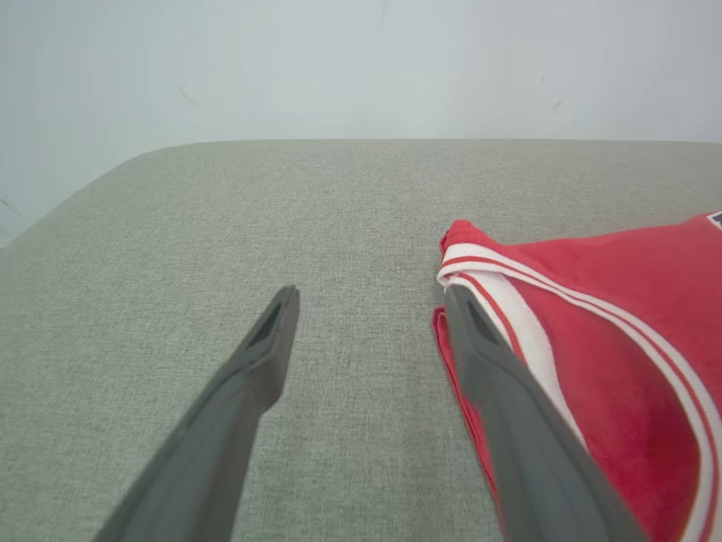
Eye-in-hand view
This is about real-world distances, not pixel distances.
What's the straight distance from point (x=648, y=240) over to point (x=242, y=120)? about 0.604 meters
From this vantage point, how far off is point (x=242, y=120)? about 0.623 meters
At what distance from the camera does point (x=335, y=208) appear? about 0.291 meters
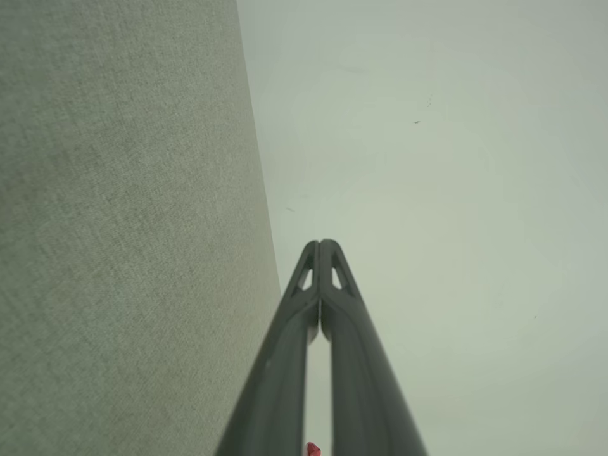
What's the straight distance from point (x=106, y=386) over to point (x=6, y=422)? about 0.056 meters
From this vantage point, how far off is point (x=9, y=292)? about 0.129 meters
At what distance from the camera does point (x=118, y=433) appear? about 0.184 meters
